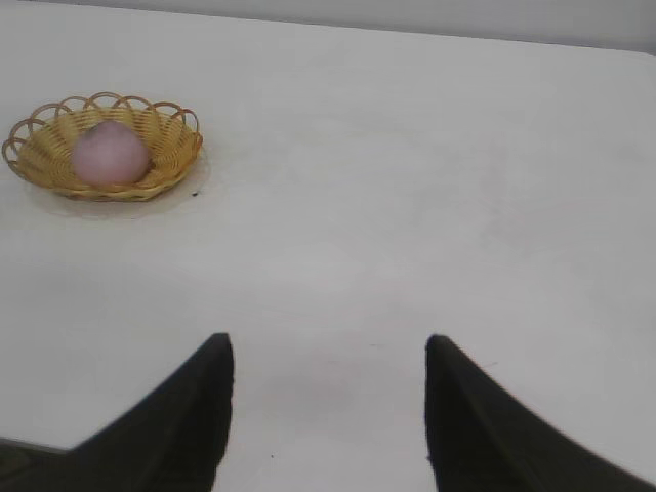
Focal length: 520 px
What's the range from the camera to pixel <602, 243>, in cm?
It's roughly 40.7 centimeters from the lens.
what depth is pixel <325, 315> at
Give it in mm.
About 363 millimeters.
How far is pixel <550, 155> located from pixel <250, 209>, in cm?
I get 27.3 centimeters.
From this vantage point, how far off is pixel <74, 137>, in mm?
It's 475 millimeters away.
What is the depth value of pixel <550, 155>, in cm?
Its depth is about 47.8 centimeters.
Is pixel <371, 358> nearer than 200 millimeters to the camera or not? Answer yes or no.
no
